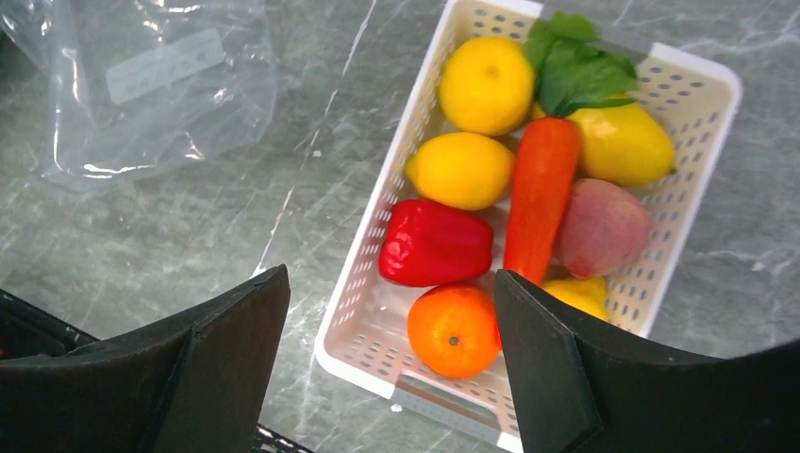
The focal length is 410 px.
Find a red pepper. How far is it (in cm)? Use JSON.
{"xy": [437, 244], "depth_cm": 30.6}
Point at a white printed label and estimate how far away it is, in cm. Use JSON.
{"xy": [168, 63], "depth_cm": 40.0}
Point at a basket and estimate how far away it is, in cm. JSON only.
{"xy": [690, 93], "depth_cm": 29.6}
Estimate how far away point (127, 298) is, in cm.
39.9
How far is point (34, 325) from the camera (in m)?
0.402
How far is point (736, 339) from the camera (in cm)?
34.5
